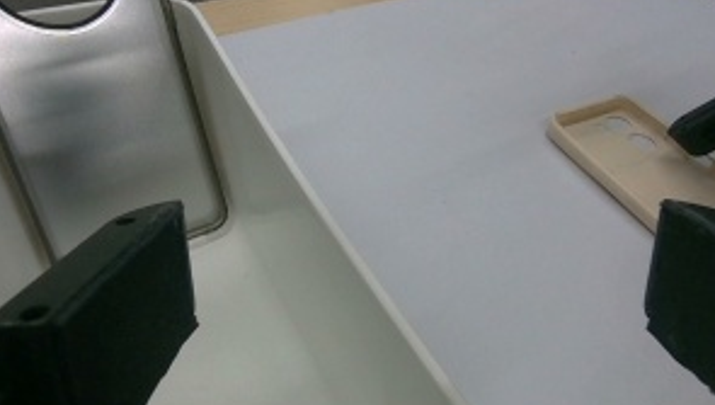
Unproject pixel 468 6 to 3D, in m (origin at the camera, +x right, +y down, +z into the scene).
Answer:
(0.102, -0.179, 0.469)

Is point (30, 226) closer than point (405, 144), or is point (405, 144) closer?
point (30, 226)

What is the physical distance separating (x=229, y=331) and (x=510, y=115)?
237 millimetres

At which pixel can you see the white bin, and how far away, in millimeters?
(350, 260), 149 millimeters

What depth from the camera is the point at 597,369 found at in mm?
231

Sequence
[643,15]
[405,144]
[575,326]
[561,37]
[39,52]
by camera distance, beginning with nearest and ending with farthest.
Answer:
[39,52] → [575,326] → [405,144] → [561,37] → [643,15]

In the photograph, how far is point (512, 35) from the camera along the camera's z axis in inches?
17.25

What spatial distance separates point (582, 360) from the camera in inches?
9.18

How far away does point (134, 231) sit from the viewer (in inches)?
3.33

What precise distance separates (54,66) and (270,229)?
11.1 centimetres

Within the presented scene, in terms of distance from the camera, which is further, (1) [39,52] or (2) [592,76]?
(2) [592,76]

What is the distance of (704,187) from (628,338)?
0.139 meters

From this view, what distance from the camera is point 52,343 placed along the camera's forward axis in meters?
0.062

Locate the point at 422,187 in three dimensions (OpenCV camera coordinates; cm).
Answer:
(3.8, -0.8, 30.2)

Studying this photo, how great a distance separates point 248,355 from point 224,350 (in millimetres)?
10

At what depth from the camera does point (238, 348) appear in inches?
8.85

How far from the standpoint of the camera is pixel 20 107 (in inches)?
8.51

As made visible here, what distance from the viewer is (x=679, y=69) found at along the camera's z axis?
1.377 feet
